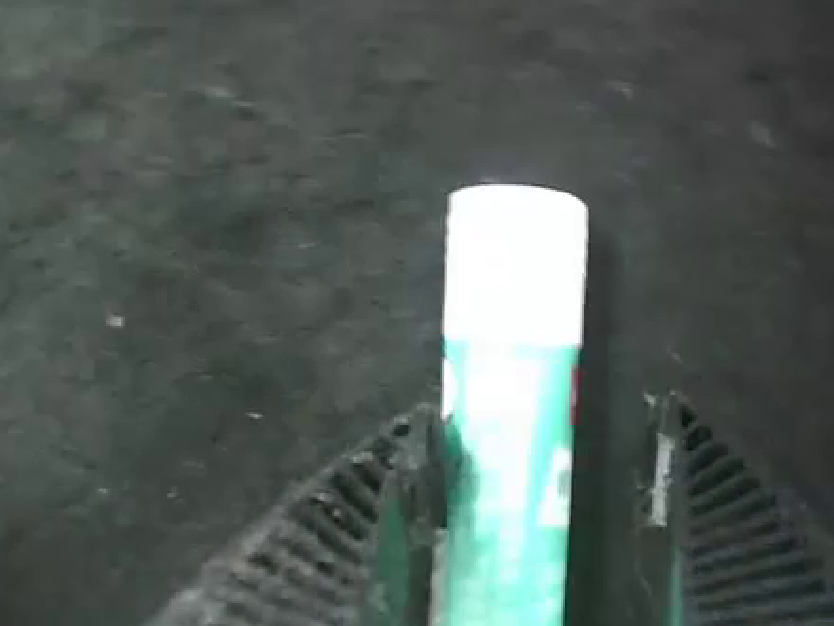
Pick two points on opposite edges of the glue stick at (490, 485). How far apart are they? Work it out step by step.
Actual size ~ 1.9 cm
Endpoints: (448, 483), (569, 490)
Apparent size = sqrt((569 - 448)**2 + (490 - 483)**2) = 121 px
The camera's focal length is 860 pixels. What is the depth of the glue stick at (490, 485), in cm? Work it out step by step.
Depth = focal length * actual size / apparent size = 860 * 1.9 / 121 = 13.5 cm
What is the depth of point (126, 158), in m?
0.144
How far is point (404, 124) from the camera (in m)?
0.146
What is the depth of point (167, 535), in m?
0.140
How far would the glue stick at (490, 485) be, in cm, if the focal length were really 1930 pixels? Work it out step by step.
Depth = focal length * actual size / apparent size = 1930 * 1.9 / 121 = 30.3 cm
